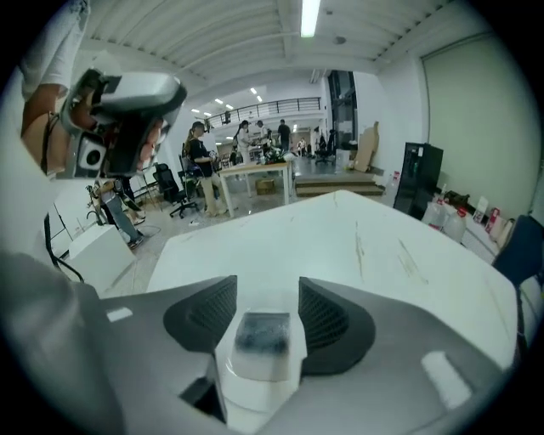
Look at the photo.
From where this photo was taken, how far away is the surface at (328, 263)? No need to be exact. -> About 0.2 m
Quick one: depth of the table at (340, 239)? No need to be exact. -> About 0.3 m
